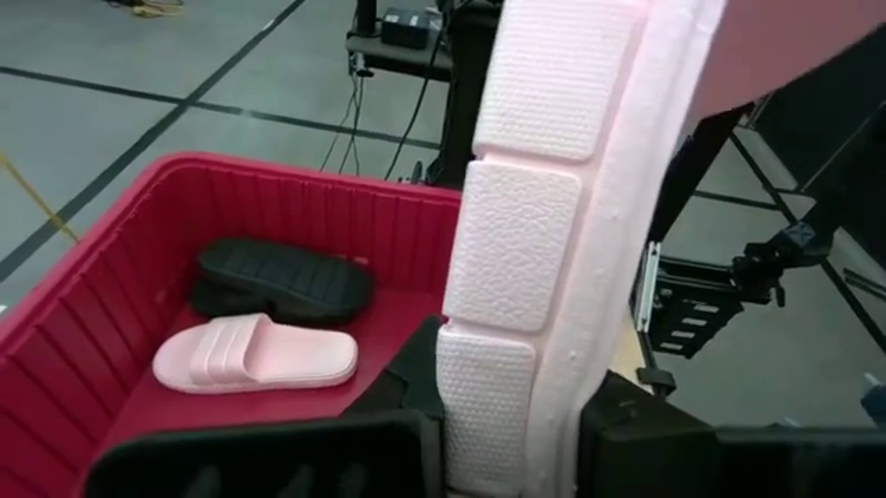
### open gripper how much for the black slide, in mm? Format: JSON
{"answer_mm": 110}

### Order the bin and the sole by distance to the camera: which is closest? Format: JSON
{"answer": "sole"}

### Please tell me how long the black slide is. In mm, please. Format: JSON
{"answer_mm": 240}

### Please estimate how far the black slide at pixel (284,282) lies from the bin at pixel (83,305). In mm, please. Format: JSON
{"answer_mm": 215}

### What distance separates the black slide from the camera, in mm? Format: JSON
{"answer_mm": 606}

